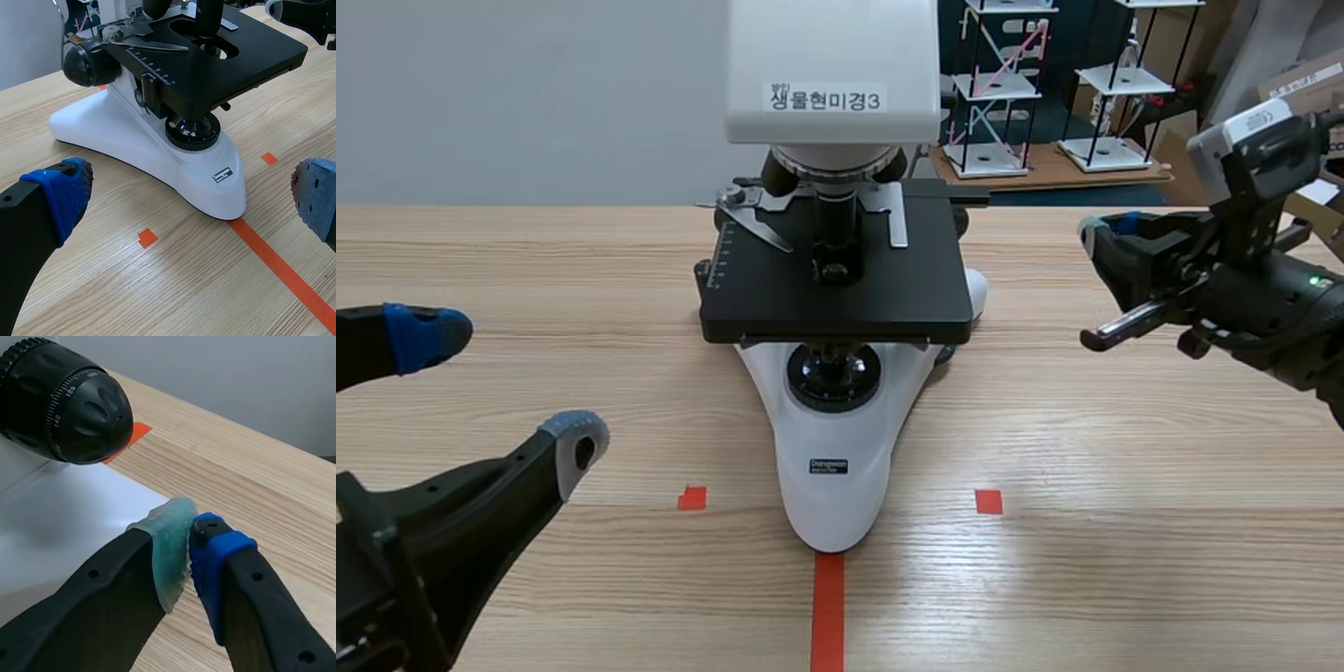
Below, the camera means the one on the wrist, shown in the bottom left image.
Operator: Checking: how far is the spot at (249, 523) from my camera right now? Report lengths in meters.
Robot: around 0.333 meters
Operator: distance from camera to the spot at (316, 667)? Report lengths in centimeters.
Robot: around 6.1 centimeters
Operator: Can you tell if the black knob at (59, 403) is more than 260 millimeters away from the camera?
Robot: no
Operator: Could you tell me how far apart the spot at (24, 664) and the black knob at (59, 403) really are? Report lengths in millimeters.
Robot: around 145 millimeters
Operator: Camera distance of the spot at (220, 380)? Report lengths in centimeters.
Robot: around 125.0 centimeters
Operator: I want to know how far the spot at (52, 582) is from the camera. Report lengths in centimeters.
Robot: around 23.8 centimeters
